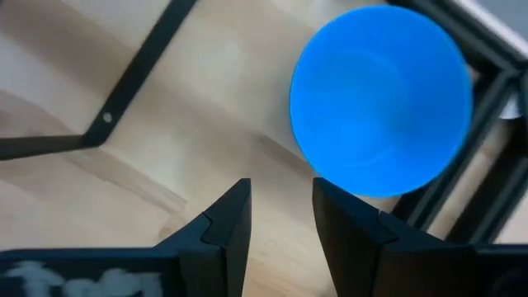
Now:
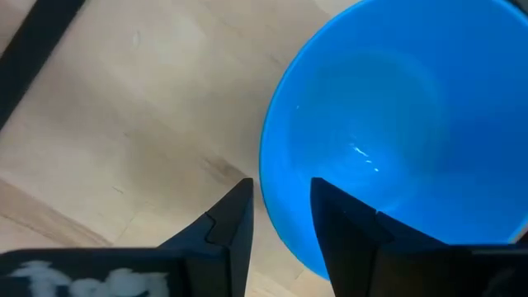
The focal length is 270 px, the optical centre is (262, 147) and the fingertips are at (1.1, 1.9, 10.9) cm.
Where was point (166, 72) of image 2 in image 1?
[220, 78]
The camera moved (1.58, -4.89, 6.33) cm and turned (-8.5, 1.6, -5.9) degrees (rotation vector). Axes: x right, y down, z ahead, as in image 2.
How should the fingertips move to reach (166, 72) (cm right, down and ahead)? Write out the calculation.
Same point in image 1: (220, 78)
Lens distortion: small
Corrected for the turn = (220, 78) rotated by (8.5, -1.6, 5.9) degrees = (220, 28)
Disparity in x = 220 − 166 = 54 px
Pixels from centre = 220 − 262 = -42 px
Depth = (focal length × move right − pixels from centre × move ahead) ÷ disparity = (270 × 1.58 − (-42) × 6.33) ÷ 54 = (426.6 − (-265.86)) ÷ 54 = 692.46 ÷ 54 = 12.8 cm
Right of the camera = (x − centre x) × depth ÷ focal length = (166 − 262) × 12.8 ÷ 270 = -4.6 cm
Down from the camera = (y − centre y) × depth ÷ focal length = (72 − 147) × 12.8 ÷ 270 = -3.6 cm
From the fingertips = (right, down, depth) − fingertips = (-4.6, -3.6, 12.8) − (1.1, 1.9, 10.9) = (-5.7, -5.5, 1.9) cm
If I closed now, would that point be between the fingertips? no
